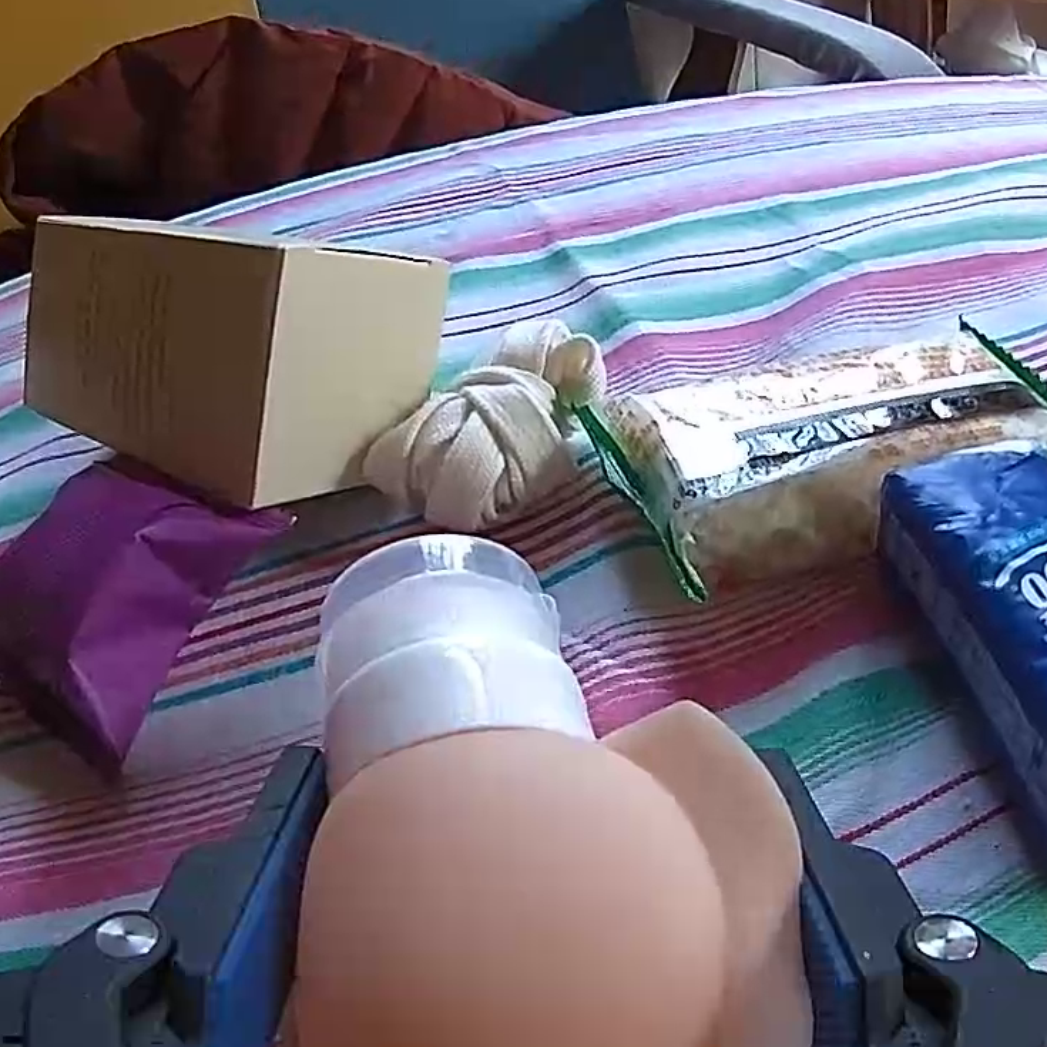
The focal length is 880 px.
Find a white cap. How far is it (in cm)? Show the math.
Location: (448, 631)
Edges: (315, 671), (558, 628)
Size in pixels = √((558 − 315)² + (671 − 628)²) = 247 px
Physical size ≈ 3.4 cm
Depth = focal length × physical size / size in pixels = 880 × 3.4 / 247 = 12.1 cm
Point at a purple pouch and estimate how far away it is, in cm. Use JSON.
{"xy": [106, 610], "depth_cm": 13.9}
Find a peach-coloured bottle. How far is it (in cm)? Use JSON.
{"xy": [526, 995], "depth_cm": 7.6}
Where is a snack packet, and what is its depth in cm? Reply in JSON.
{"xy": [839, 446], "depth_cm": 15.2}
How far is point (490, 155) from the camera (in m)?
0.339
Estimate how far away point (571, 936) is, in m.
0.079
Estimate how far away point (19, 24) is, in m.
0.636
